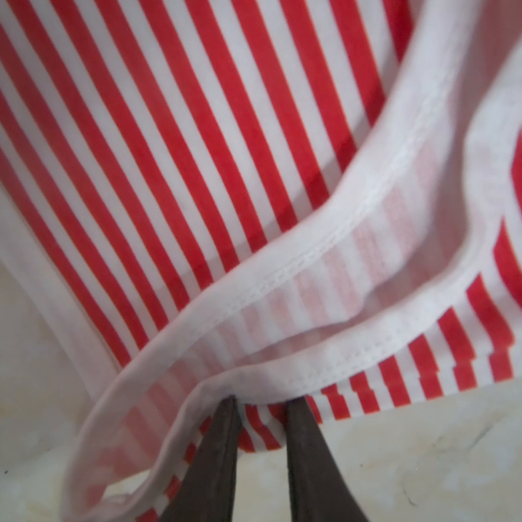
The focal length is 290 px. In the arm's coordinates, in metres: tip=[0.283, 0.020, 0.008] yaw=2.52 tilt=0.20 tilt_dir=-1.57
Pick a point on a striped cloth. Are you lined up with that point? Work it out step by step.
Striped cloth: at (433, 196)
Spot straight below the gripper: (255, 417)
Offset right in the picture: about 0.045 m
Offset up in the picture: about 0.067 m
Picture right, in the arm's axes = (cos(yaw), sin(yaw)) = (cos(2.52), sin(2.52)) = (-0.813, 0.582)
Picture up, in the arm's axes = (-sin(yaw), cos(yaw)) = (-0.582, -0.813)
Move = offset right * picture right + offset up * picture up = 0.045 * (-0.813, 0.582) + 0.067 * (-0.582, -0.813) = (-0.076, -0.028) m
Target = tip + move = (0.283, 0.020) + (-0.076, -0.028) = (0.207, -0.008) m
Length of the move = sqrt((-0.076)^2 + (-0.028)^2) = 0.081 m
Lined up (within 0.02 m)? 0.081 >= 0.02, so no
